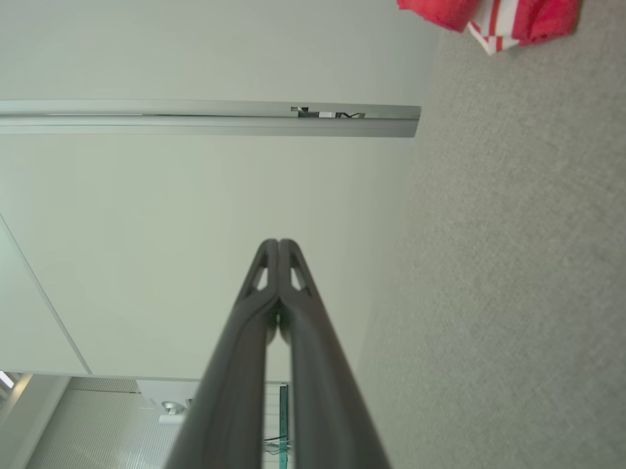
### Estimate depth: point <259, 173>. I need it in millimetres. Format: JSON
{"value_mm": 736}

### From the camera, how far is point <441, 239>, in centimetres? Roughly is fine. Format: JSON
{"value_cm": 30}

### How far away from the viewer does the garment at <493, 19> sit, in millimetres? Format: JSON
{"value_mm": 180}

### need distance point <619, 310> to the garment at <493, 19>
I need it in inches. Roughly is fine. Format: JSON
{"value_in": 6}

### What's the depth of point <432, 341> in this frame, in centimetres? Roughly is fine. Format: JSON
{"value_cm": 31}

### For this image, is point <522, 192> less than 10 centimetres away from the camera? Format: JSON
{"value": false}

